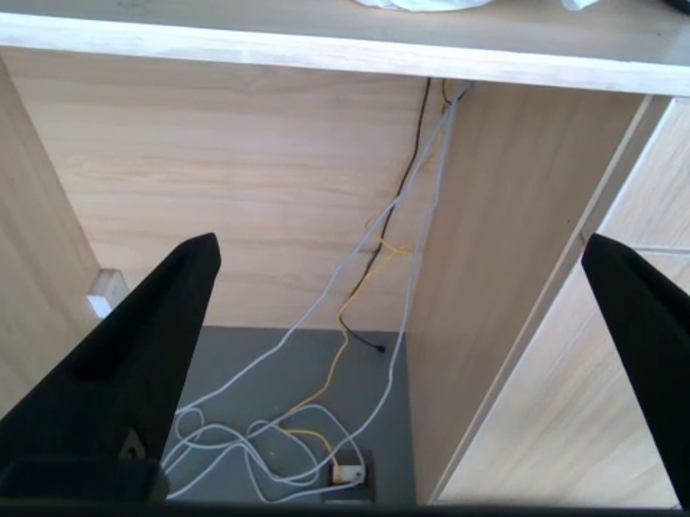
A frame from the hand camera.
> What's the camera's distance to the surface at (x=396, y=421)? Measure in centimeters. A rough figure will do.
115 centimeters
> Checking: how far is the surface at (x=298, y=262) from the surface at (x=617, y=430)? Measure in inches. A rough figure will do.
29 inches
